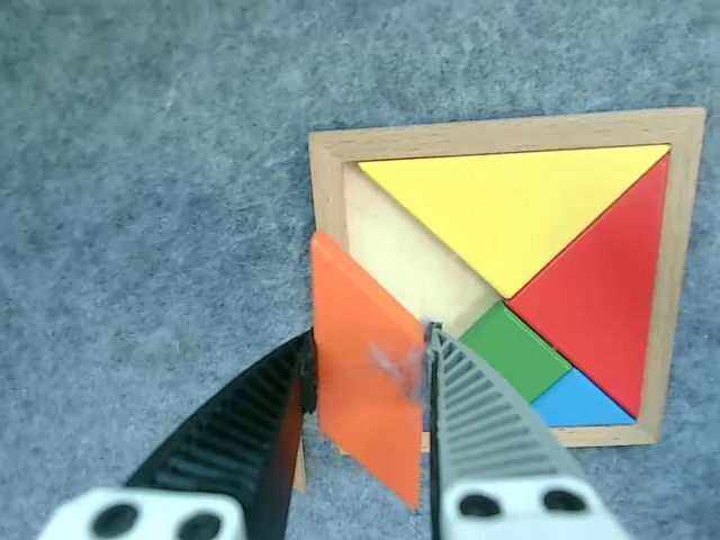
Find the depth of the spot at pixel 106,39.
16.1 cm

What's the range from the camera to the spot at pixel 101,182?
17.5 cm

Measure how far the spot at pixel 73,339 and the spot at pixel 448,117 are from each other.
16.0 cm

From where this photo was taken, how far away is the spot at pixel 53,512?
22.1 cm

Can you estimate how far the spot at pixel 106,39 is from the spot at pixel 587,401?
20.4 cm

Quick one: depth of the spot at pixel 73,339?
19.5 cm

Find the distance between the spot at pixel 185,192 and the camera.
17.5 cm

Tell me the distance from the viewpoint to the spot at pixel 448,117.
16.6 cm

